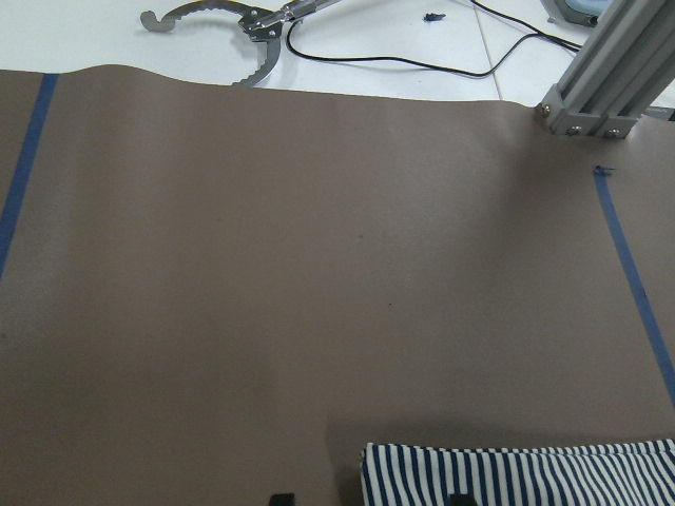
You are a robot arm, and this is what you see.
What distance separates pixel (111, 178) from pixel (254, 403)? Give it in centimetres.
about 16.9 centimetres

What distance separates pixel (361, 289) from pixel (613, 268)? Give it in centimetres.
about 17.8 centimetres

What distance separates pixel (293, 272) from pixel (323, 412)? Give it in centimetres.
about 8.4 centimetres

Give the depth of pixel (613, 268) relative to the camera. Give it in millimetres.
about 335 millimetres

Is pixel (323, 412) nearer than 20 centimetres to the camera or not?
no

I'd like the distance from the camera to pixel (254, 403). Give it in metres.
about 0.260 metres

